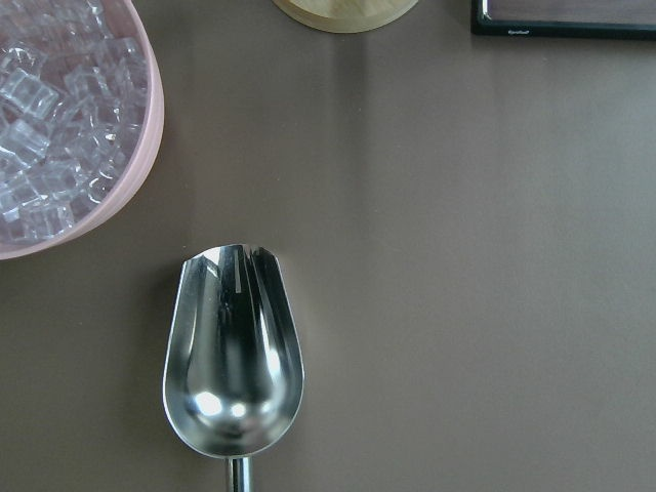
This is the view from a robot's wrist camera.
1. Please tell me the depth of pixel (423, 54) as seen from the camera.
36.4 cm.
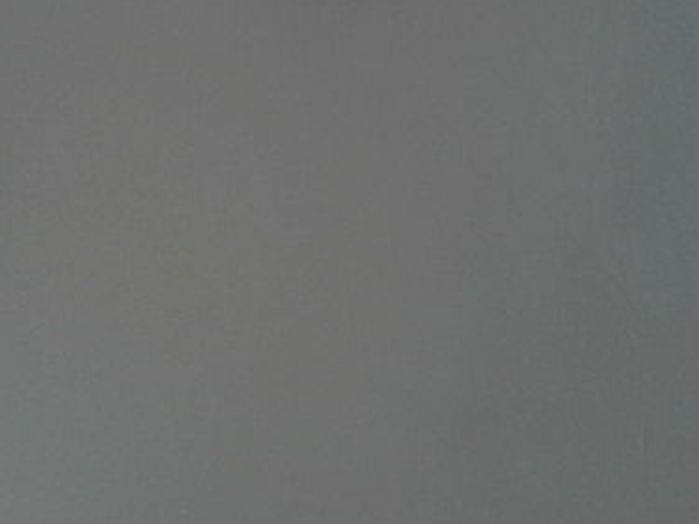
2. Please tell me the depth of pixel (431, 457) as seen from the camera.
39.1 cm.
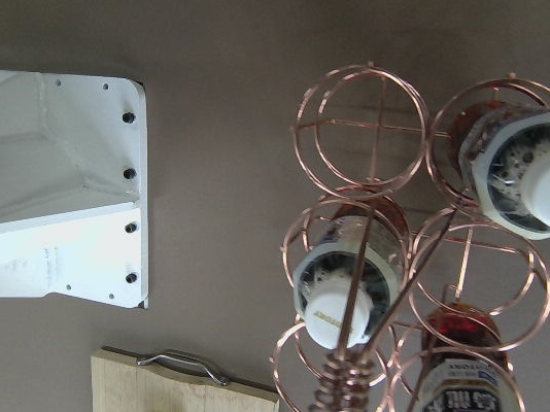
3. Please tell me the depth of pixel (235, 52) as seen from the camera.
45.3 cm.
